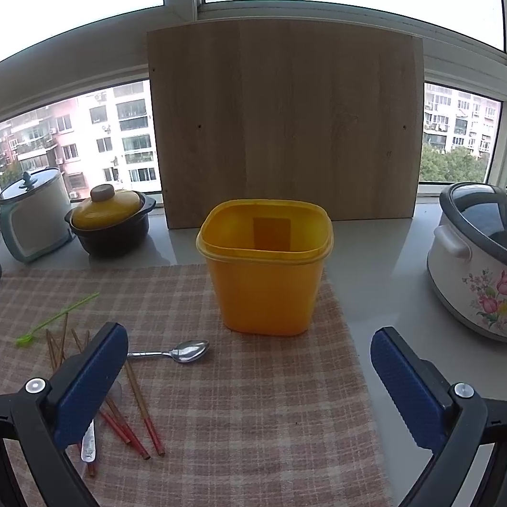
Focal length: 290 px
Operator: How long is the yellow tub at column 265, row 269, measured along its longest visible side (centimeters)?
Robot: It's 17.4 cm long.
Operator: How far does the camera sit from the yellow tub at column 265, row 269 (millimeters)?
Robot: The camera is 291 mm from the yellow tub at column 265, row 269.
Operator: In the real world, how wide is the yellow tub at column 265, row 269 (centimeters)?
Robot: Best guess: 12.3 cm.
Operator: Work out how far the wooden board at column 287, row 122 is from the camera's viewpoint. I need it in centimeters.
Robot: Around 51.4 cm.
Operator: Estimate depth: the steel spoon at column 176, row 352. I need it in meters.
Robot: That's 0.336 m.
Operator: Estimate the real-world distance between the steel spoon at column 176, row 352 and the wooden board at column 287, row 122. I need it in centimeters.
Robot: Best guess: 43.2 cm.
